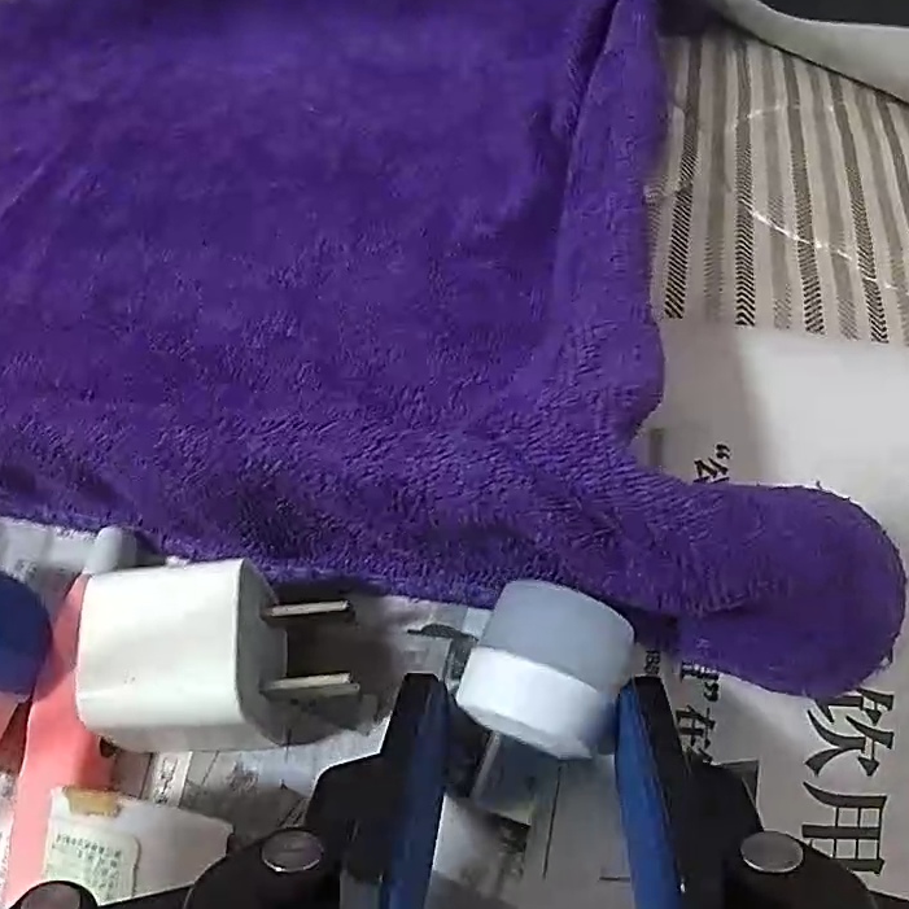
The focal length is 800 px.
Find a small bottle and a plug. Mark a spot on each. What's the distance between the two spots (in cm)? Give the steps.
Small bottle: at (547, 671), depth ≈ 11.2 cm
Plug: at (188, 651), depth ≈ 10.9 cm
Gap across the image ≈ 5.3 cm
Depth gap = 11.2 - 10.9 = 0.3 cm
Total distance = sqrt(gap across the image^2 + depth gap^2) = sqrt(5.3^2 + 0.3^2) = 5.3 cm
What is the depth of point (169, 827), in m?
0.096
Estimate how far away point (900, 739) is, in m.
0.121
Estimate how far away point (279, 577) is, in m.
0.141
